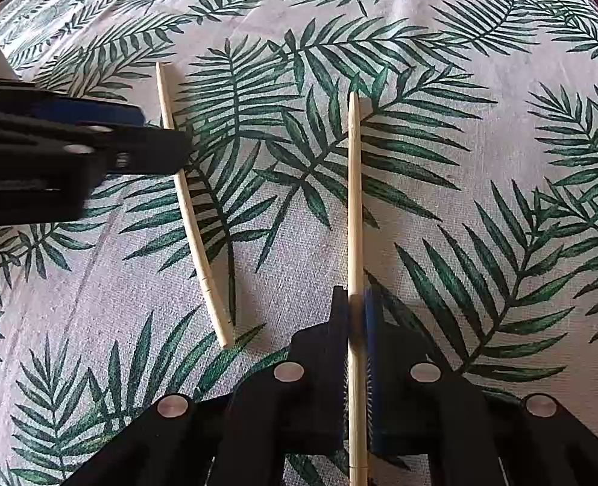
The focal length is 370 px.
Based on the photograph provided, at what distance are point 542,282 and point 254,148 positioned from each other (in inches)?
5.47

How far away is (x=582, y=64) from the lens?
17.2cm

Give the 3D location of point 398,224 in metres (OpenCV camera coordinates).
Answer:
(0.039, -0.007, 0.142)

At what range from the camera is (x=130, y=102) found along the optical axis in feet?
0.68

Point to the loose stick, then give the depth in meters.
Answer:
(188, 213), 0.156 meters

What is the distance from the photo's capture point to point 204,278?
0.14 m

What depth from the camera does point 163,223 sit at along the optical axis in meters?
0.16

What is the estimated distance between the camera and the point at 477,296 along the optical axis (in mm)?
123

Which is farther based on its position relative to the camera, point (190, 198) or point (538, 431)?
point (190, 198)

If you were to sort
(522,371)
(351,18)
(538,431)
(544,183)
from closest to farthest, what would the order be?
(538,431), (522,371), (544,183), (351,18)

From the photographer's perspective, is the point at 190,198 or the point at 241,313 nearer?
the point at 241,313

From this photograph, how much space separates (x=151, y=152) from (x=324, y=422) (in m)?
0.11

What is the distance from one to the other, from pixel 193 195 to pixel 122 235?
0.130 feet

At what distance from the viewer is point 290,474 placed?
107 millimetres

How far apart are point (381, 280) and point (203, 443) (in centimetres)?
8.6

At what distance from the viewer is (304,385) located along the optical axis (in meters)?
0.08

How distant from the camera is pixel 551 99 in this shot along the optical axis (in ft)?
0.53

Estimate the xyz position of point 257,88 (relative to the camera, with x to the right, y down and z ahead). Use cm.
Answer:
(-2.5, -8.4, 19.2)
